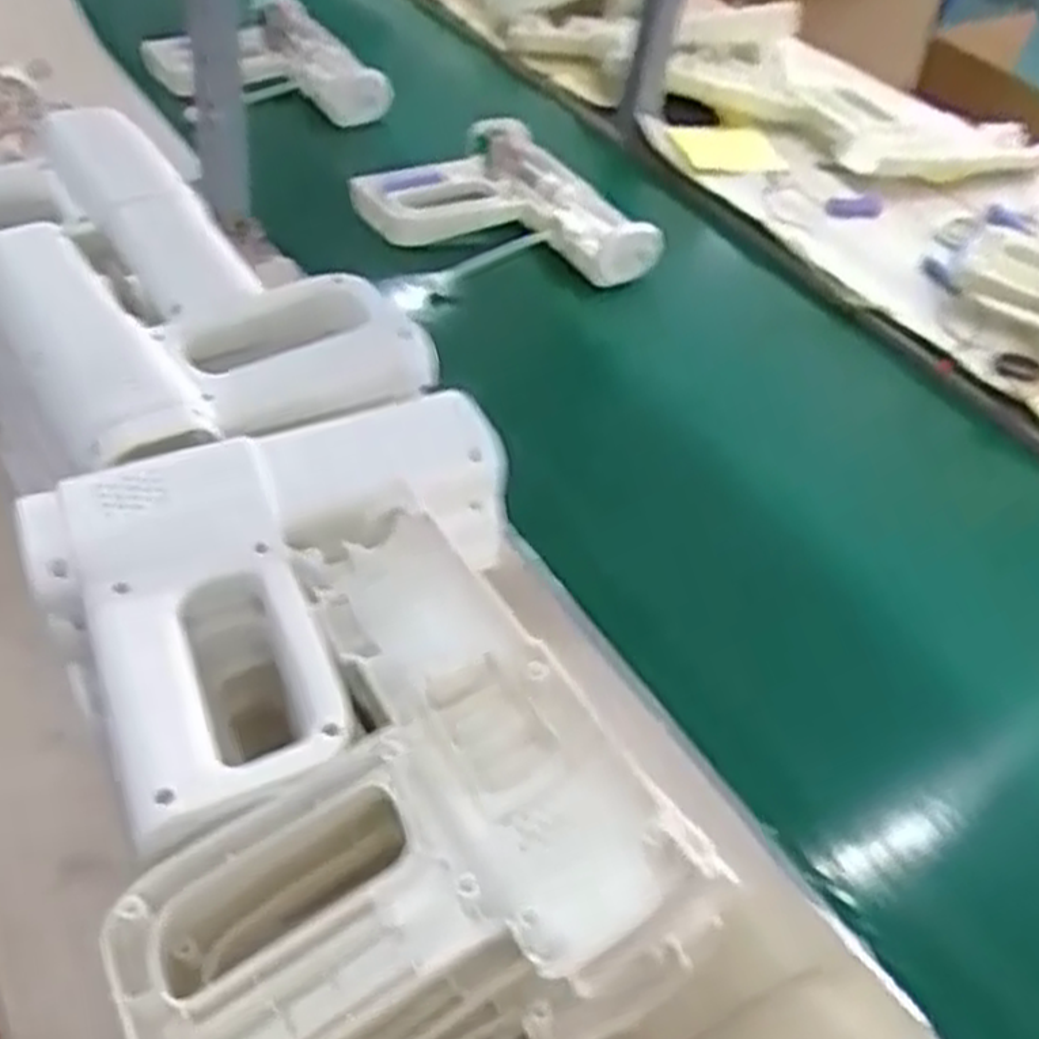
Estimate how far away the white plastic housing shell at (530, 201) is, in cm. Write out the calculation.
Edge pixels: (348, 181), (664, 247)
Physical size ≈ 26.9 cm
Size in pixels = √((664 − 348)² + (247 − 181)²) = 323 px
Focal length ≈ 1070 px
Distance from the camera = focal length × physical size ÷ size in pixels = 1070 × 26.9 ÷ 323 = 89.1 cm
